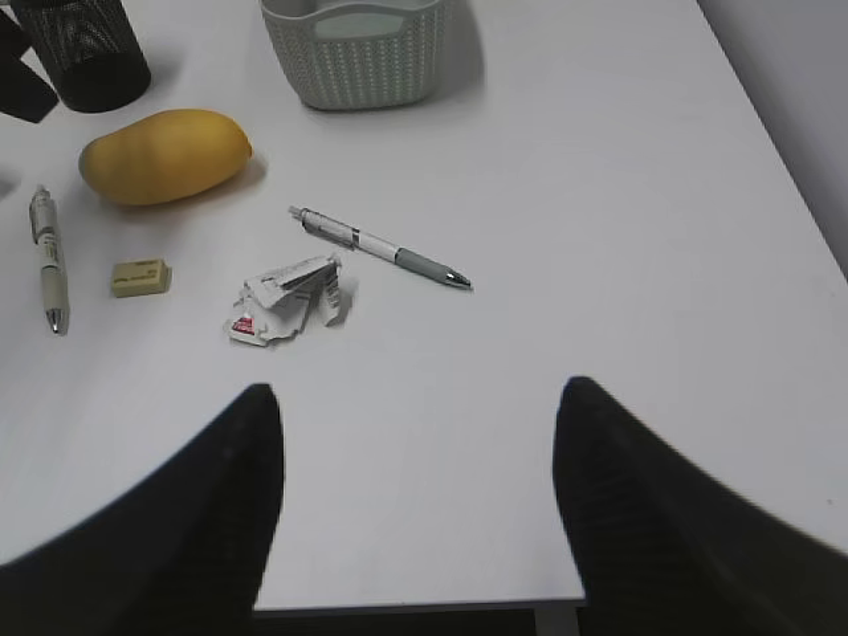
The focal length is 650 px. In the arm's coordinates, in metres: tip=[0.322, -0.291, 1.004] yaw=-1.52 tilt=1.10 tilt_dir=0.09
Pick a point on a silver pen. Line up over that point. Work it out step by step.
Silver pen: pixel (322, 225)
Going straight down, the gripper lands: below the image
Error right in the image ≈ -0.078 m
Error up in the image ≈ 0.264 m
Image right, in the arm's axes = (cos(yaw), sin(yaw)) = (cos(-1.52), sin(-1.52)) = (0.051, -0.999)
Image up, in the arm's axes = (-sin(yaw), cos(yaw)) = (0.999, 0.051)
Move = error right × image right + error up × image up = -0.078 × (0.051, -0.999) + 0.264 × (0.999, 0.051) = (0.260, 0.091) m
Goal = tip + move = (0.322, -0.291) + (0.260, 0.091) = (0.582, -0.200) m
Length of the move = √(0.260² + 0.091²) = 0.275 m
Lined up already (within 0.02 m)? 0.275 ≥ 0.02, so no
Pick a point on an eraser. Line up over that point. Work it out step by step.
Eraser: pixel (139, 277)
Going straight down, the gripper lands: below the image
Error right in the image ≈ -0.193 m
Error up in the image ≈ 0.221 m
Image right, in the arm's axes = (cos(yaw), sin(yaw)) = (cos(-1.52), sin(-1.52)) = (0.051, -0.999)
Image up, in the arm's axes = (-sin(yaw), cos(yaw)) = (0.999, 0.051)
Move = error right × image right + error up × image up = -0.193 × (0.051, -0.999) + 0.221 × (0.999, 0.051) = (0.211, 0.204) m
Goal = tip + move = (0.322, -0.291) + (0.211, 0.204) = (0.533, -0.087) m
Length of the move = √(0.211² + 0.204²) = 0.293 m
Lined up already (within 0.02 m)? 0.293 ≥ 0.02, so no
